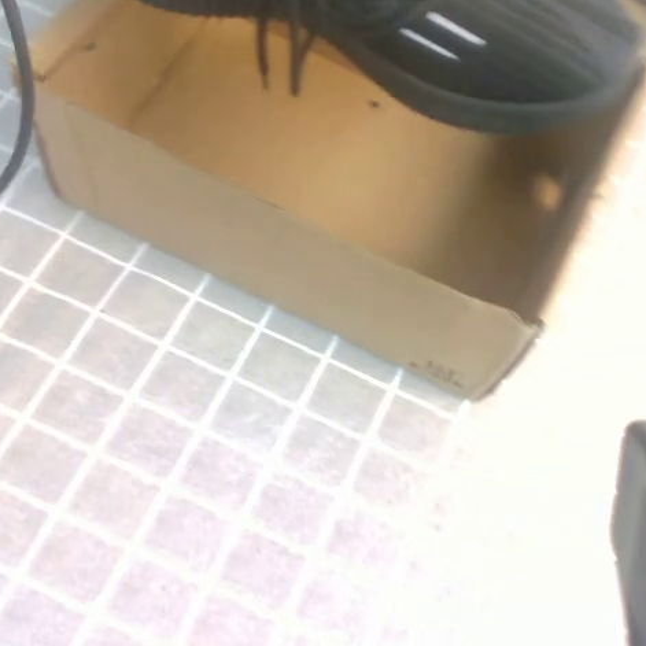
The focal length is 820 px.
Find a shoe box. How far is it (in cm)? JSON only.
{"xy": [410, 233], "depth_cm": 57.4}
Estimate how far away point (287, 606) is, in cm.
46.8
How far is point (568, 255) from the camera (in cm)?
44.4
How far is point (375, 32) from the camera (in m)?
0.383
